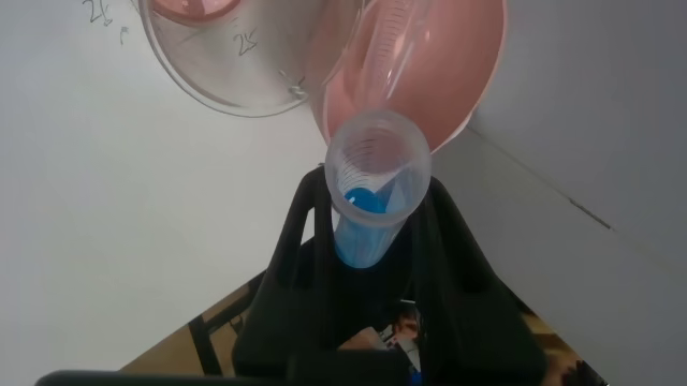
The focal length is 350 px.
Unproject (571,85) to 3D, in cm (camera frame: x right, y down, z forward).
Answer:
(19.1, -9.2, 28.6)

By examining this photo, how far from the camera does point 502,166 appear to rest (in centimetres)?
43.9

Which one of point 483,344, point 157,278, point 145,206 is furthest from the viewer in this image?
point 157,278

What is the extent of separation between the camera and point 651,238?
1.010ft

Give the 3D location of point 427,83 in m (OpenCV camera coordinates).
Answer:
(0.073, -0.096, 0.293)

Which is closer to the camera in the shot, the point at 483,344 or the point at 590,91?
the point at 483,344

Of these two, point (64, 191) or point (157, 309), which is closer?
point (64, 191)

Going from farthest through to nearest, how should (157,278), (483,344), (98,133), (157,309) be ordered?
1. (157,309)
2. (157,278)
3. (98,133)
4. (483,344)

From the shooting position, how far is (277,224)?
363 mm

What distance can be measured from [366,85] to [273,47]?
82 millimetres

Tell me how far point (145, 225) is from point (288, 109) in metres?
0.146

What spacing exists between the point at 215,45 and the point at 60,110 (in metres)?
0.095

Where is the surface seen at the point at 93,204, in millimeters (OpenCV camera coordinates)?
(-173, 5, 241)

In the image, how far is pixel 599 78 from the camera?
0.262m

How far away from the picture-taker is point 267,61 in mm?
243

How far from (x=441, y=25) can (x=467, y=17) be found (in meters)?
0.020

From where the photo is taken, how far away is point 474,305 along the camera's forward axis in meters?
0.075

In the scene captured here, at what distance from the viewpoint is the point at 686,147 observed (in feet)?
0.784

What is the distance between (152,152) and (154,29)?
8.3cm

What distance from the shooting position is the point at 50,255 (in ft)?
0.815

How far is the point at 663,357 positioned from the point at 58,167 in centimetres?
59.8

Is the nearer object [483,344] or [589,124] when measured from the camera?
[483,344]

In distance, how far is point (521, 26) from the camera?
0.963 ft
